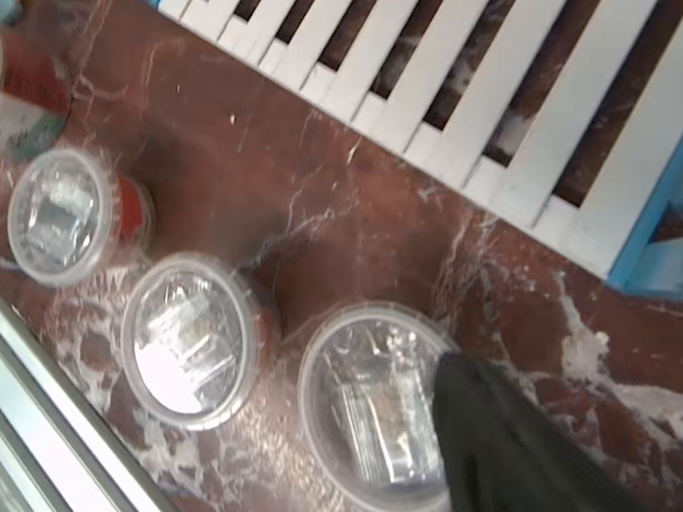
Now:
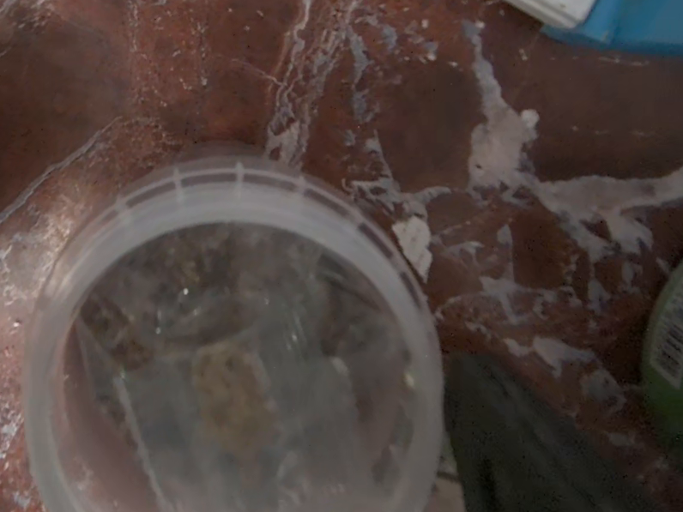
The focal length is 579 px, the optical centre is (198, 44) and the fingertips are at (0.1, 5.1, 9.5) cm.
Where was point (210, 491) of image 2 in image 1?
[376, 455]
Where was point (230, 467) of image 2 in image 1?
[386, 445]
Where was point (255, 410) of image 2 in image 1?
[396, 417]
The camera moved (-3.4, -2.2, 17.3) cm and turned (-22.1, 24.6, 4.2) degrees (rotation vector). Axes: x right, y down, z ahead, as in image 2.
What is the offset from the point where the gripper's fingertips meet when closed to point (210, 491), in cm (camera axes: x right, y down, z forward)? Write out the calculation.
In image 1: (376, 455)
Lens distortion: small
Without the rotation = (376, 455) rotated by (22.1, -24.6, -4.2) degrees = (128, 167)
Disparity in y = 167 - 491 = -324 px
Pixels from centre = 167 - 44 = 123 px
Depth = (focal length * move down - pixels from centre * move ahead) / disparity = (579 * (-2.2) - 123 * 17.3) / (-324) = (-1273.8 - 2127.9) / (-324) = -3401.7 / (-324) = 10.5 cm
Right of the camera: about 0.2 cm
Down from the camera: about 7.6 cm
Offset = (right, down, depth) - fingertips = (0.2, 7.6, 10.5) - (0.1, 5.1, 9.5) = (0.1, 2.5, 1.0) cm
If I closed now, would that point be between the fingertips? no
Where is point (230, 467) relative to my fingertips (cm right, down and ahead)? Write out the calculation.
In image 1: (386, 445)
Lens distortion: small
Without the rotation = (386, 445) rotated by (22.1, -24.6, -4.2) degrees = (136, 159)
Disparity in y = 159 - 467 = -308 px
Pixels from centre = 159 - 44 = 115 px
Depth = (focal length * move down - pixels from centre * move ahead) / disparity = (579 * (-2.2) - 115 * 17.3) / (-308) = (-1273.8 - 1989.5) / (-308) = -3263.3 / (-308) = 10.6 cm
Right of the camera: about 0.6 cm
Down from the camera: about 7.2 cm
Offset = (right, down, depth) - fingertips = (0.6, 7.2, 10.6) - (0.1, 5.1, 9.5) = (0.5, 2.1, 1.1) cm
If I closed now, would that point be between the fingertips? no
